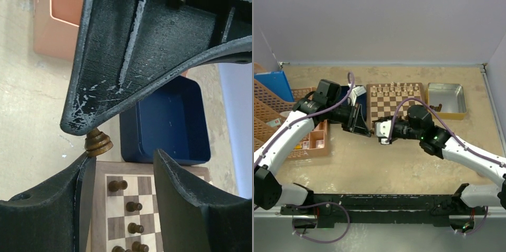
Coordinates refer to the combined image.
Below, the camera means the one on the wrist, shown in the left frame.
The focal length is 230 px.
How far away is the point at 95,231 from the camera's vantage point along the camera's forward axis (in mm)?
319

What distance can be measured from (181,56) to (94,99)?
0.151ft

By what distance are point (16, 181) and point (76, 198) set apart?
25.1cm

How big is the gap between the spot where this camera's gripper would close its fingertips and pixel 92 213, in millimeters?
210

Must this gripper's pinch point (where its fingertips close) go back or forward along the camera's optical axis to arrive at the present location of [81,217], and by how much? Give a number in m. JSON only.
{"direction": "back", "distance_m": 0.053}

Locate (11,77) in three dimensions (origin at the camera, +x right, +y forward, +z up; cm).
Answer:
(-16.9, 33.7, 7.2)

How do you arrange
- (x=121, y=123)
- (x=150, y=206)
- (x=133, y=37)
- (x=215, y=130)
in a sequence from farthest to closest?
(x=215, y=130), (x=121, y=123), (x=150, y=206), (x=133, y=37)

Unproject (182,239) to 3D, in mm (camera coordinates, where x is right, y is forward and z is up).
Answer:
(18, 71, -36)

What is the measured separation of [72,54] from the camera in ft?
1.264

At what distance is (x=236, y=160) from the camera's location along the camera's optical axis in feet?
2.069

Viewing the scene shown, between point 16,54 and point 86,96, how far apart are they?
29.8 centimetres

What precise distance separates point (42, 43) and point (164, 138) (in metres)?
0.291

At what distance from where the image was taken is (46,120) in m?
0.349

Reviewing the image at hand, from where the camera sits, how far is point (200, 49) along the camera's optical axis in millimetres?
106

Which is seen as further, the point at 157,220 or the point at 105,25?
the point at 157,220

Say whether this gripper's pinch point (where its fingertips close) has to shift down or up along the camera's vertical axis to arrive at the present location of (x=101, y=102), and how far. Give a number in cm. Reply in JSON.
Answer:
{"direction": "up", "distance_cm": 2.9}

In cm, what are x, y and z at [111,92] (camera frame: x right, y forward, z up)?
(-0.7, 11.1, 1.6)

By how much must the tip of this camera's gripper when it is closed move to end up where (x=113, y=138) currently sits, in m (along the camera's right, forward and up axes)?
(-0.022, 0.260, -0.005)

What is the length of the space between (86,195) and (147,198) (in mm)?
293

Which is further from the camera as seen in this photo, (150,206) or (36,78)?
(150,206)

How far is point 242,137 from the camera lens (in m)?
0.638

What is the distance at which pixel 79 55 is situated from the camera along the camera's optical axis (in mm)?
106

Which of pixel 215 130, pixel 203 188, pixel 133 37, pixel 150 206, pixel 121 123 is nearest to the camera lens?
pixel 203 188

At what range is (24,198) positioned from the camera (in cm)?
6.9

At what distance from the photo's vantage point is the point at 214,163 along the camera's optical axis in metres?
0.562

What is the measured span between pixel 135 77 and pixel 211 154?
51.3 centimetres
